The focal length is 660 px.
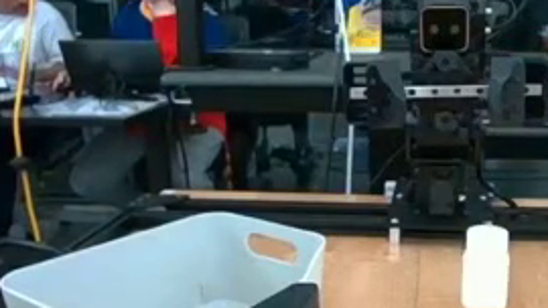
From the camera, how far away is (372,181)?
106.0cm

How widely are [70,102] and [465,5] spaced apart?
1.899 m

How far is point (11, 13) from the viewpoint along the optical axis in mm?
2564

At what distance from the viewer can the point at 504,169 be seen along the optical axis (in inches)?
43.32

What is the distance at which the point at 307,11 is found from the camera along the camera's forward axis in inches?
118.93

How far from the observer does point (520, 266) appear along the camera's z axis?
25.05 inches

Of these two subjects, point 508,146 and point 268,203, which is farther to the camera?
point 508,146

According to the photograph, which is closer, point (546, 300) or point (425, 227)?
point (546, 300)

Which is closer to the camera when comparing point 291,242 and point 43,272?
point 43,272

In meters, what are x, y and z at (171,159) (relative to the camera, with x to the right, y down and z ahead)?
(-0.338, 0.022, 2.427)

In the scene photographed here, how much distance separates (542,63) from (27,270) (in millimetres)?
433

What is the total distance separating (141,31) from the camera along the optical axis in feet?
8.420

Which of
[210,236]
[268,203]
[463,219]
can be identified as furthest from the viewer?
[268,203]

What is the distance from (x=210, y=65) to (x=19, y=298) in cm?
83.2

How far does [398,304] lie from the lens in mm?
571

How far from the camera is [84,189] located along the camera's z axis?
9.322ft

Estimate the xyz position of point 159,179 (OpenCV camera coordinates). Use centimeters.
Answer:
(-38.7, 9.4, 247.7)

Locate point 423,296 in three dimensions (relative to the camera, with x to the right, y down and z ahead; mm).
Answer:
(135, 130, 582)

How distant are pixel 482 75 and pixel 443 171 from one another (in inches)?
7.08

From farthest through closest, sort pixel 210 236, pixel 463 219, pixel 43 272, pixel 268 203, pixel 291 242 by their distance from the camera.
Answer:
pixel 268 203
pixel 463 219
pixel 210 236
pixel 291 242
pixel 43 272

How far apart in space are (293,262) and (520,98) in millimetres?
249

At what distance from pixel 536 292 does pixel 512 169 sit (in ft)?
1.830

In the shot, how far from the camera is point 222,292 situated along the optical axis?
0.596 meters
